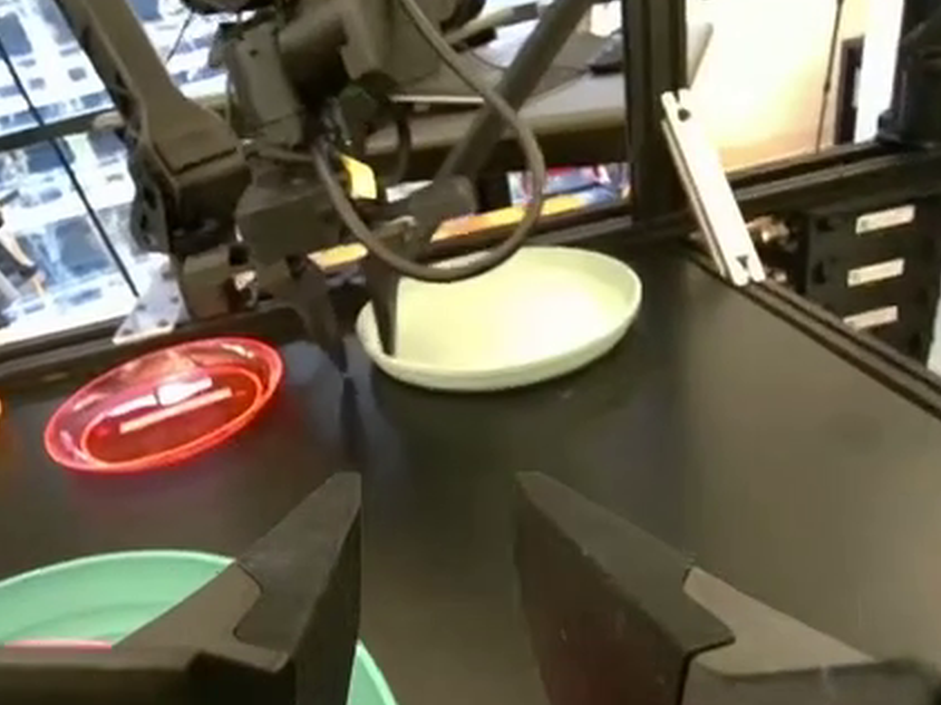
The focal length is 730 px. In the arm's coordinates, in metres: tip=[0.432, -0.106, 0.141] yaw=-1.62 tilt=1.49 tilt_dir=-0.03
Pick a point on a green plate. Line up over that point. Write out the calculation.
Green plate: at (56, 603)
Where the gripper would land: below the image
Offset right in the image ≈ -0.155 m
Offset up in the image ≈ 0.126 m
Image right, in the arm's axes = (cos(yaw), sin(yaw)) = (cos(-1.62), sin(-1.62)) = (-0.049, -0.999)
Image up, in the arm's axes = (-sin(yaw), cos(yaw)) = (0.999, -0.049)
Move = offset right · image right + offset up · image up = -0.155 · (-0.049, -0.999) + 0.126 · (0.999, -0.049) = (0.133, 0.149) m
Goal = tip + move = (0.432, -0.106) + (0.133, 0.149) = (0.565, 0.043) m
Length of the move = √(0.133² + 0.149²) = 0.200 m
Lined up before the move (within 0.02 m)? 0.200 ≥ 0.02, so no
